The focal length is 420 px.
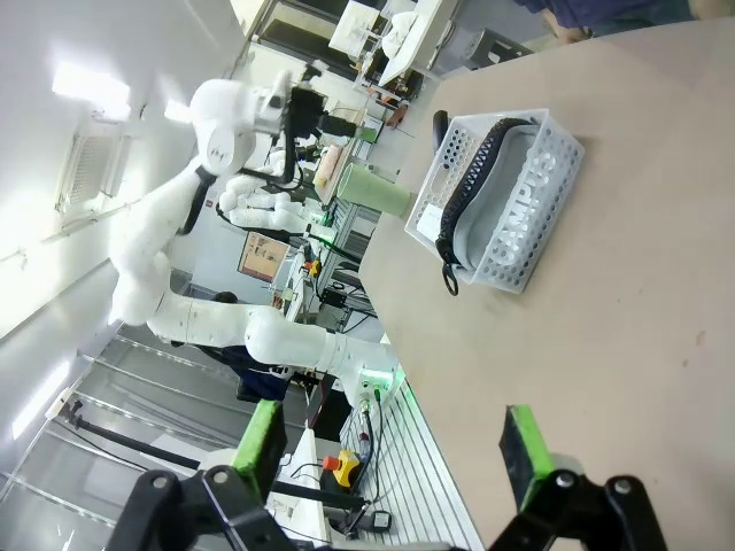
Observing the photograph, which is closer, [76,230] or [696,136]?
[696,136]

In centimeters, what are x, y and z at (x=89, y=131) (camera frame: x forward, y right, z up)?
(217.7, -184.8, 100.8)

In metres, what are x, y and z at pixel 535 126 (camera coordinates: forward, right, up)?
(0.423, 0.190, 0.179)

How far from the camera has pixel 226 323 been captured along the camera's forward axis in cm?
86.2

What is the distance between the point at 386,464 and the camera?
88.3 cm

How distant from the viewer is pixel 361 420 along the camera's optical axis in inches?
42.83

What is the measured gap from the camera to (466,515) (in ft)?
1.881

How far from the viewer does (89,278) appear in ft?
9.485

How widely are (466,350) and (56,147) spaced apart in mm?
2564

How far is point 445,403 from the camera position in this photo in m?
0.530

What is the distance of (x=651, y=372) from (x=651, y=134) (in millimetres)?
228

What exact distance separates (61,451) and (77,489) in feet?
1.147

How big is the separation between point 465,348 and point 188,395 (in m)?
3.653

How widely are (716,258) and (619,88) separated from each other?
9.84 inches

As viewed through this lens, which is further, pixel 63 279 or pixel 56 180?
pixel 63 279

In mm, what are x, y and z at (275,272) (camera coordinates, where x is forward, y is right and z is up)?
(3475, -794, 95)

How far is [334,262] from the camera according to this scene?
95.22 inches

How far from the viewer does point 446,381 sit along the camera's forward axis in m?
0.548

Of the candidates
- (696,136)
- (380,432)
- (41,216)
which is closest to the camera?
(696,136)

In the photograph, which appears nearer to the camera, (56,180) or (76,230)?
(56,180)

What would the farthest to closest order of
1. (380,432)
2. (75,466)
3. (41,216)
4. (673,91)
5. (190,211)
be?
(75,466) → (41,216) → (380,432) → (190,211) → (673,91)

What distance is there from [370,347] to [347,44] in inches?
187.62

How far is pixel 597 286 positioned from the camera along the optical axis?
1.147 ft
